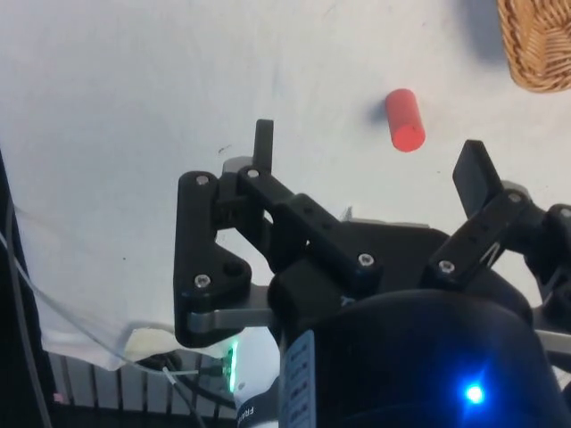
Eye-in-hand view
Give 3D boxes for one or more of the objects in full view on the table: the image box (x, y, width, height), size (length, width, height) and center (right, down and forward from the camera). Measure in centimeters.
- red cylinder: [385, 89, 41, 63]; [2.7, 2.6, 6.4]; [10.5, -8.6, 48.5] cm

